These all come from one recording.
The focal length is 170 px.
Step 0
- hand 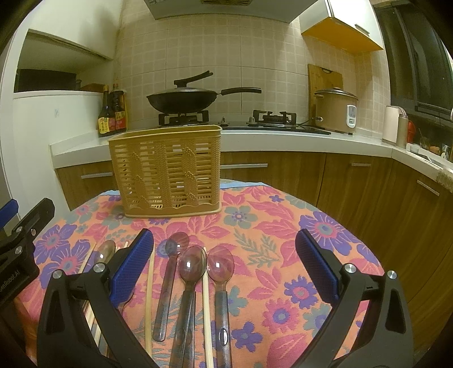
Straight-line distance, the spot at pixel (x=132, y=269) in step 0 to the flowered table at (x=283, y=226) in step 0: 24 cm.
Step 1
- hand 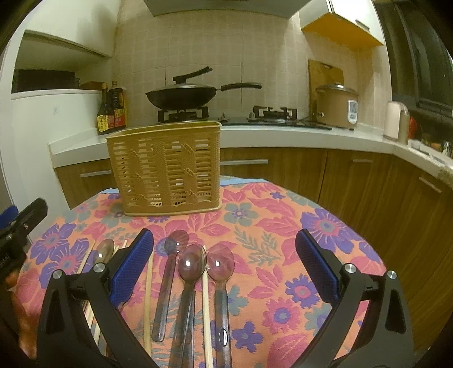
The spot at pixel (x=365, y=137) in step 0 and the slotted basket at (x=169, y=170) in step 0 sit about 112 cm from each other.
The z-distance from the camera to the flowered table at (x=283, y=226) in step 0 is 27 cm.
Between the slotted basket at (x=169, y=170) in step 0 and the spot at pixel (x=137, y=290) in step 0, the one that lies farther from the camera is the slotted basket at (x=169, y=170) in step 0.
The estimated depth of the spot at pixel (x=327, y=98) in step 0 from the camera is 73 cm.
